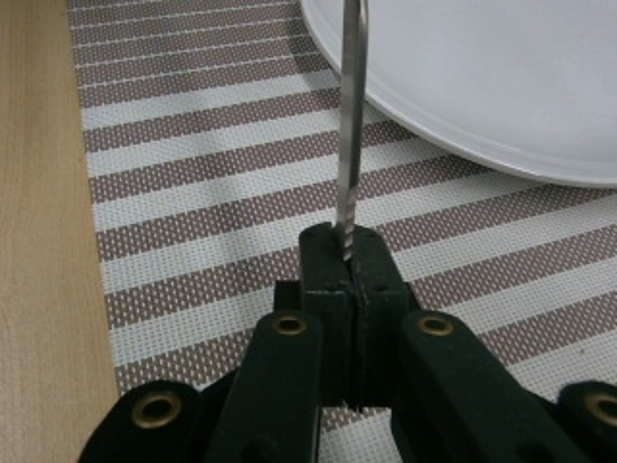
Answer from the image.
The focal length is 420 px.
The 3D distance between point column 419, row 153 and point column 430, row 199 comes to 2.2cm.
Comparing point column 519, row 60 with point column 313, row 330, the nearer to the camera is point column 313, row 330.
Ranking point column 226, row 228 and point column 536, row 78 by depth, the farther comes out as point column 536, row 78.
